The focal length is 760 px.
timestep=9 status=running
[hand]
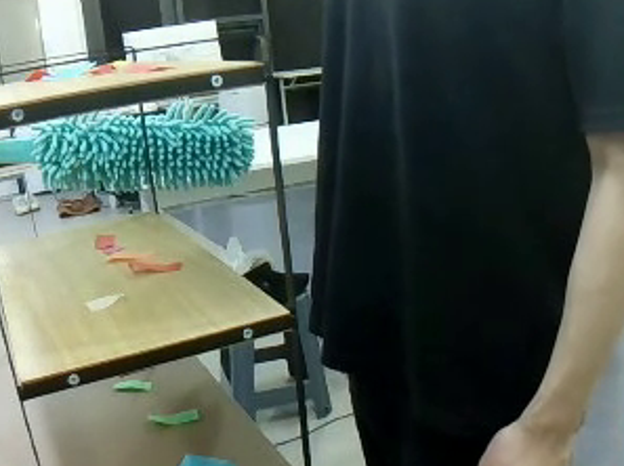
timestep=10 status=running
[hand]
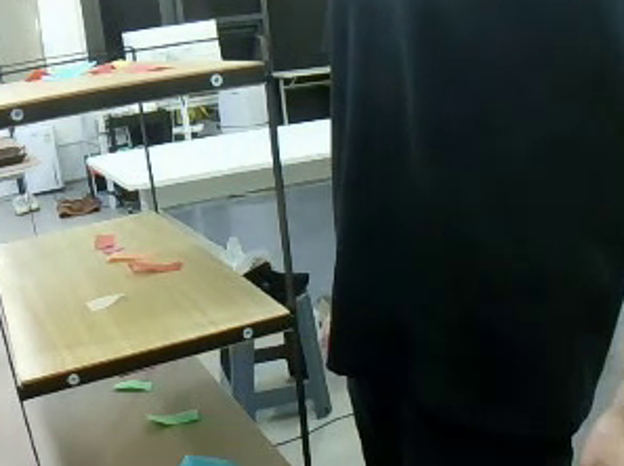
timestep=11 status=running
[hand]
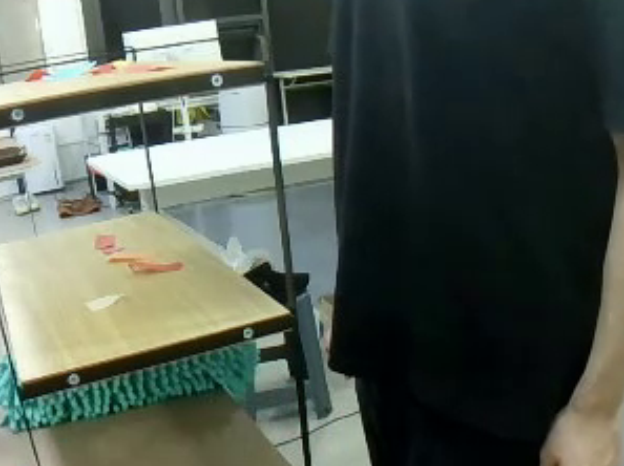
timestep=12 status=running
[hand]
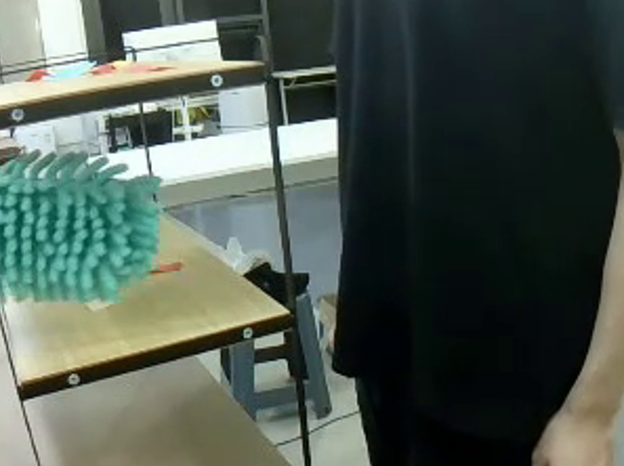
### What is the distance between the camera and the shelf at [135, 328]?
54.2 cm

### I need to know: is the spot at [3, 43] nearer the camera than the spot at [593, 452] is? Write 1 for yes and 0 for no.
0

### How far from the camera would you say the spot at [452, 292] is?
67.1 cm

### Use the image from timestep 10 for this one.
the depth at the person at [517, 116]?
60.1 cm

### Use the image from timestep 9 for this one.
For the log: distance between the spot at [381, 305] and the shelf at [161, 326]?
29.4 cm

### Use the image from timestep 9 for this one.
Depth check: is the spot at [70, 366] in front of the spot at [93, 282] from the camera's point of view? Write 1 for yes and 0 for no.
1

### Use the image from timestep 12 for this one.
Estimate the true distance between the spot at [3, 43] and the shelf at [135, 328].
611.4 cm

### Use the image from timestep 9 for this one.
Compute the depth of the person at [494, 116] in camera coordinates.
62.0 cm

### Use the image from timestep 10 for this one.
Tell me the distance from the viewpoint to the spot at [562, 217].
61.6 cm

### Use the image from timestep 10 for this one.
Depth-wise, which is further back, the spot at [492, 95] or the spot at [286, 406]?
the spot at [286, 406]

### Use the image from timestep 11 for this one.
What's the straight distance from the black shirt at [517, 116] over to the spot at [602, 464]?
29.6 cm

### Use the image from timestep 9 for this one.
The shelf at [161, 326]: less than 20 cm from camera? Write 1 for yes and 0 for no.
0

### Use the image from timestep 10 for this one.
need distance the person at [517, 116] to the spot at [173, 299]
31.6 cm

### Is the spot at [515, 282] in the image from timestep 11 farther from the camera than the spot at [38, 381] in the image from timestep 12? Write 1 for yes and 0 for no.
1

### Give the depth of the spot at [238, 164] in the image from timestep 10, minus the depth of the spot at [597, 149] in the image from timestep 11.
149.0 cm

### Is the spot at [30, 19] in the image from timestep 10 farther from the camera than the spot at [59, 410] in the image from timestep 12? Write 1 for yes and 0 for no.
1

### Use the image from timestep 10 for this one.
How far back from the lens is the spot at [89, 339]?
53.2 cm

